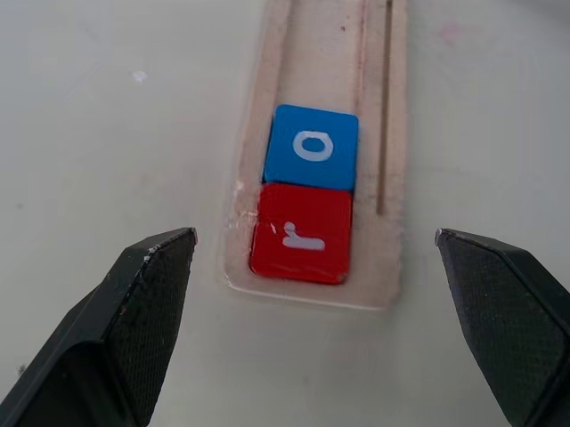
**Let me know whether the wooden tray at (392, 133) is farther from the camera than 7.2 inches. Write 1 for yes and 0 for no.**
0

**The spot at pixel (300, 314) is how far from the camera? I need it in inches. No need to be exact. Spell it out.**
four inches

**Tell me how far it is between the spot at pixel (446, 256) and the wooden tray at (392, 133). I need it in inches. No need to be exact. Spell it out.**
two inches

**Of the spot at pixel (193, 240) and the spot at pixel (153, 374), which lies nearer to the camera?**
the spot at pixel (153, 374)

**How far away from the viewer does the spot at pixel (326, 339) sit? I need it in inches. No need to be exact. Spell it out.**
four inches

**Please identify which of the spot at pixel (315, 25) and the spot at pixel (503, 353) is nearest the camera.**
the spot at pixel (503, 353)

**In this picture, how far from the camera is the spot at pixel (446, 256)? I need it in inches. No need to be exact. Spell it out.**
four inches

